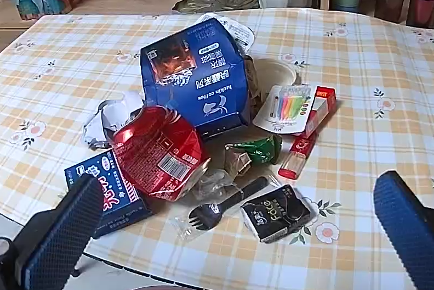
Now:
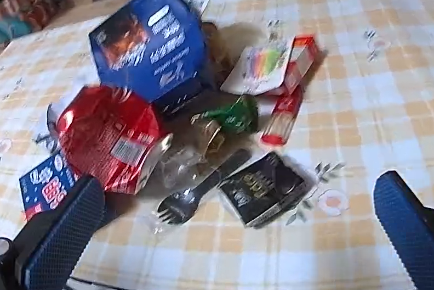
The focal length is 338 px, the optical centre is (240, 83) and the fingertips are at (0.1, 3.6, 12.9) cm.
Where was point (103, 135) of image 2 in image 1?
[153, 149]
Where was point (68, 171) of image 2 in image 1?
[116, 174]
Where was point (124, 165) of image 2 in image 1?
[169, 177]
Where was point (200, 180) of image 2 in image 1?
[226, 197]
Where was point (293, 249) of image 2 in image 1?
[292, 263]
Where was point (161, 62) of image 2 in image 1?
[205, 90]
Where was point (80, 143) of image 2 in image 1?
[134, 154]
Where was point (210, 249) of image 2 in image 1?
[229, 254]
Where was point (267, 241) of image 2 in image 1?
[273, 255]
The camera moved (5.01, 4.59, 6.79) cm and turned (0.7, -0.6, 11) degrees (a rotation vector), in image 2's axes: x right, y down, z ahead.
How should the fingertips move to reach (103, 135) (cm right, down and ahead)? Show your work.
Same point in image 1: (153, 149)
Lens distortion: too large to triangulate
Estimated depth ≈ 29.2 cm
Right of the camera ≈ -12.6 cm
Down from the camera ≈ 4.8 cm
Offset = (right, down, depth) - fingertips = (-12.6, 4.8, 29.2) - (0.1, 3.6, 12.9) = (-12.7, 1.2, 16.3) cm
Between the fingers? no
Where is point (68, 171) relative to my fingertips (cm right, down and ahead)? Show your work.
Same point in image 1: (116, 174)
Lens distortion: too large to triangulate
Estimated depth ≈ 28.5 cm
Right of the camera ≈ -16.4 cm
Down from the camera ≈ 8.4 cm
Offset = (right, down, depth) - fingertips = (-16.4, 8.4, 28.5) - (0.1, 3.6, 12.9) = (-16.5, 4.8, 15.6) cm
Between the fingers? no
